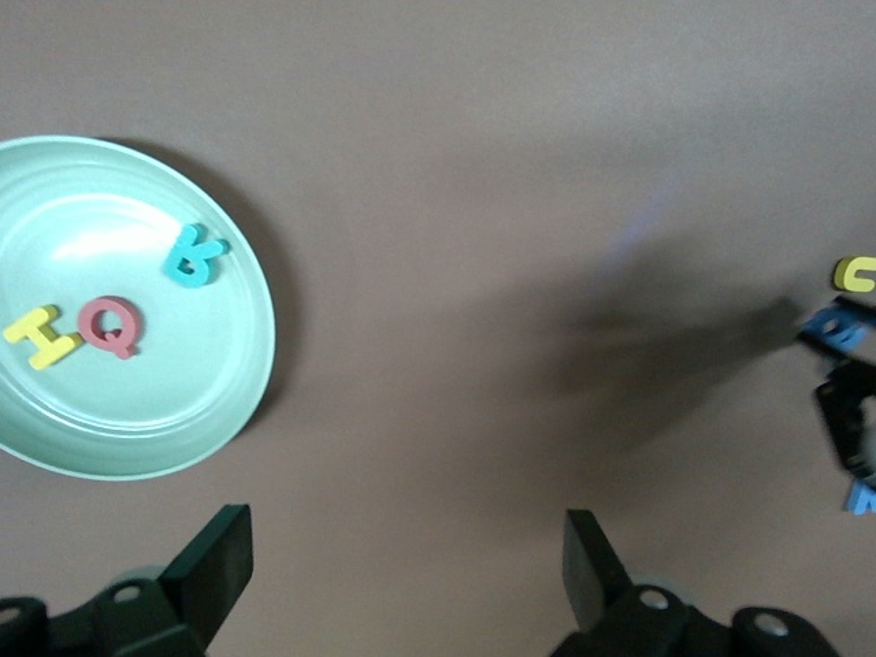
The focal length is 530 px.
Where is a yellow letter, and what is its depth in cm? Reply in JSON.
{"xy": [43, 337], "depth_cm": 30.9}
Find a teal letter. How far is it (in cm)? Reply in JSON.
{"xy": [196, 255], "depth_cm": 30.1}
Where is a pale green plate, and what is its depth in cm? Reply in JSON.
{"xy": [205, 411], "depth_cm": 33.1}
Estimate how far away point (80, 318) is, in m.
0.307
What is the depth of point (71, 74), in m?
0.281
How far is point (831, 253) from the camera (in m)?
0.350
